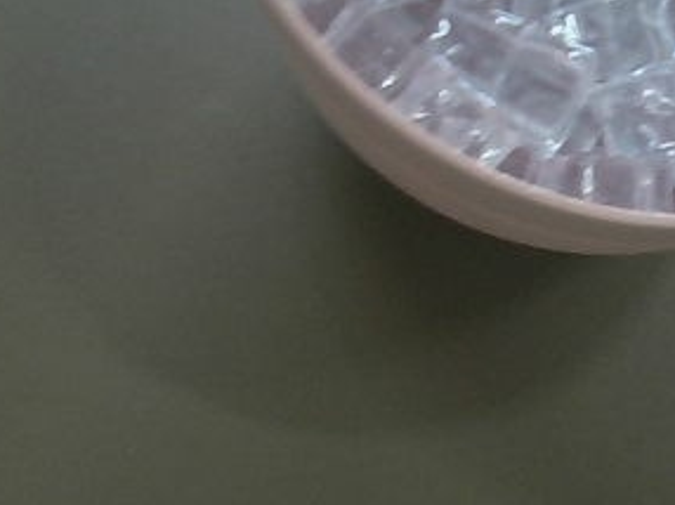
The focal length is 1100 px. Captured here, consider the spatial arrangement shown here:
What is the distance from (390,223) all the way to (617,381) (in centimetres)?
8.0

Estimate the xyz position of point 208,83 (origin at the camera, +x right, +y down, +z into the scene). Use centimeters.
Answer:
(-3.7, -4.9, 33.5)

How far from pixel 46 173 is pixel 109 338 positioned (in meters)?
0.052

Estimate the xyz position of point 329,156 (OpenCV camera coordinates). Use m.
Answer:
(-0.002, -0.028, 0.329)

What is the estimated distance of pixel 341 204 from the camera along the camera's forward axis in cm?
32.3

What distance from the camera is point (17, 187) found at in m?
0.315

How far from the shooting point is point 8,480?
281 mm

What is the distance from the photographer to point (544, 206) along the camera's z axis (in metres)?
0.228

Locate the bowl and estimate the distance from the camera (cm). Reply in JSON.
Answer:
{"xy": [541, 213], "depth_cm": 23.1}

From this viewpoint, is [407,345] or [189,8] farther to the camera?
[189,8]

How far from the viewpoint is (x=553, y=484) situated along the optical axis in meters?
0.291

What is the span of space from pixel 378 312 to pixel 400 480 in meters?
0.048

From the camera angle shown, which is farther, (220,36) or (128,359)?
(220,36)

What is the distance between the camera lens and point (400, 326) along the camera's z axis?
30.7cm

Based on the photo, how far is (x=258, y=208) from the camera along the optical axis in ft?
1.048

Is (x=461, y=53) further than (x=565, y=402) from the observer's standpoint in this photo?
No

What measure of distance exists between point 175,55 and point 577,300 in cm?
13.9

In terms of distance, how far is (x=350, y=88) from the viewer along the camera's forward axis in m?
0.235
